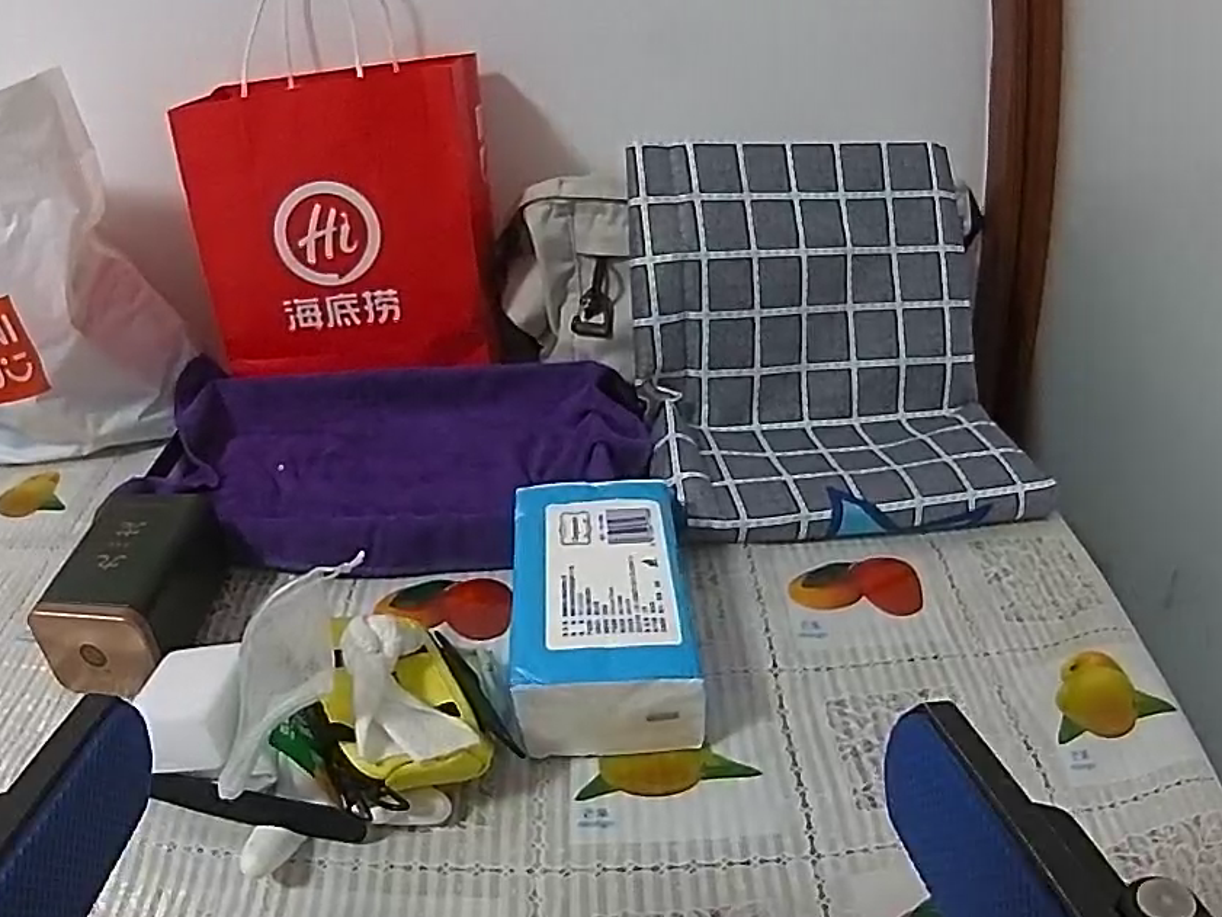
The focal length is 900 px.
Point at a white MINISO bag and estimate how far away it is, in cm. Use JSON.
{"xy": [53, 350], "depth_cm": 63.2}
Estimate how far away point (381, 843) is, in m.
0.382
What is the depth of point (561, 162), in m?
0.759
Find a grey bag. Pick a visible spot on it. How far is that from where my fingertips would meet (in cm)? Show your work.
Where the fingertips would meet: at (527, 698), depth ≈ 12.9 cm
Grey bag: at (570, 233), depth ≈ 68.2 cm
Ahead = object depth - fingertip depth = 68.2 - 12.9 = 55.3 cm
Right of the fingertips ≈ 3.8 cm
Down from the fingertips ≈ -20.5 cm
Total distance = √(ahead² + right² + down²) = √(55.3² + 3.8² + (-20.5)²) = 59.1 cm
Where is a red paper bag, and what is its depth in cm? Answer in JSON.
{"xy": [336, 194], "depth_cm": 65.3}
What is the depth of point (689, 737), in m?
0.414
